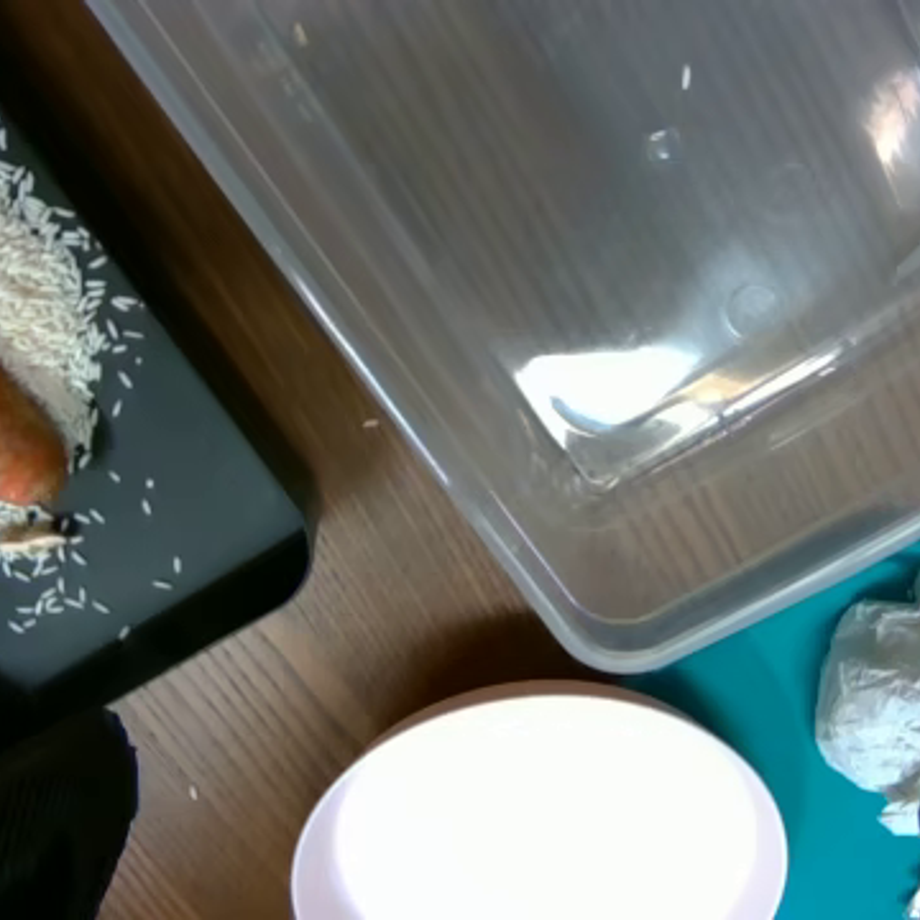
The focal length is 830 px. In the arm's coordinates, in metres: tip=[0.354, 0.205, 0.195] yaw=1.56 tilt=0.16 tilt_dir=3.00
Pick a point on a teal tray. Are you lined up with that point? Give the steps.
Teal tray: at (742, 686)
Where the gripper would land: (518, 392)
Gap right in the picture ≈ 0.087 m
Gap up in the picture ≈ -0.115 m
Picture right, in the arm's axes = (cos(yaw), sin(yaw)) = (cos(1.56), sin(1.56)) = (0.011, 1.000)
Picture up, in the arm's axes = (-sin(yaw), cos(yaw)) = (-1.000, 0.011)
Move = gap right · picture right + gap up · picture up = 0.087 · (0.011, 1.000) + (-0.115) · (-1.000, 0.011) = (0.116, 0.086) m
Goal = tip + move = (0.354, 0.205) + (0.116, 0.086) = (0.470, 0.291) m
Distance to move = √(0.116² + 0.086²) = 0.144 m
Lined up (within 0.02 m)? 0.144 ≥ 0.02, so no
